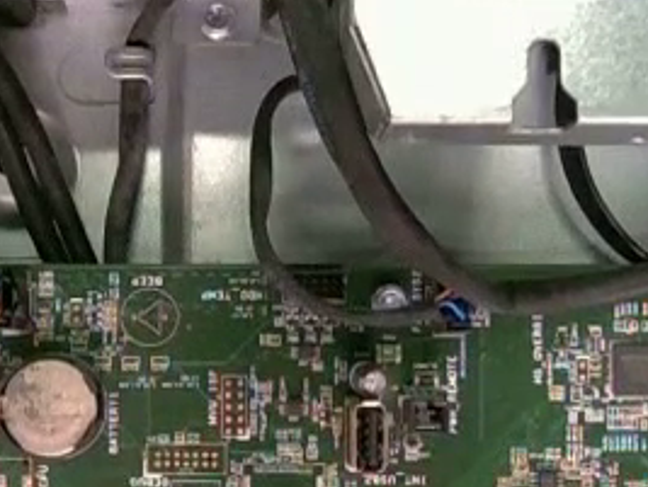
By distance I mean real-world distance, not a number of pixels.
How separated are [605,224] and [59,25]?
12.9 cm

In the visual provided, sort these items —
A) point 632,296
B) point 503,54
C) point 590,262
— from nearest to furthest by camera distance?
point 503,54 → point 632,296 → point 590,262

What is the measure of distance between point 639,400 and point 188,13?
0.421ft

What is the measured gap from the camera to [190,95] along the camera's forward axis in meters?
0.22

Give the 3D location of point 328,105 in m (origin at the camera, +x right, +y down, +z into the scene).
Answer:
(0.000, -0.018, 0.134)

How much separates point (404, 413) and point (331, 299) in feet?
0.09

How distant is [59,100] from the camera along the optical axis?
0.22 metres

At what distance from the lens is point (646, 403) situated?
206 millimetres

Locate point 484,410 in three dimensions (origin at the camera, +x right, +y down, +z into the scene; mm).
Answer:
(33, 35, 203)

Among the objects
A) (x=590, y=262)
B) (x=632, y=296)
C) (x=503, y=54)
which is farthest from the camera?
(x=590, y=262)

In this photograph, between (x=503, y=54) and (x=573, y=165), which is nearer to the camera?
(x=503, y=54)

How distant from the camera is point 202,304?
0.20 meters

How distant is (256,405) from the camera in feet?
0.65

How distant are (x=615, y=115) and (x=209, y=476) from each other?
112 millimetres

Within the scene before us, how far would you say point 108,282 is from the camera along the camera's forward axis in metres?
0.20

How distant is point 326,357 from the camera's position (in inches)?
7.94

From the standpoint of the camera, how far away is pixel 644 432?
20.5cm

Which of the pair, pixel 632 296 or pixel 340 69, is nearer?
pixel 340 69

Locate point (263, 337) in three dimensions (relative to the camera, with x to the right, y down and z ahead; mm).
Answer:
(-13, 20, 201)

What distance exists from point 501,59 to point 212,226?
0.343 feet

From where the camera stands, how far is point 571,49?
128mm

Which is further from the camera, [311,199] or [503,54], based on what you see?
[311,199]
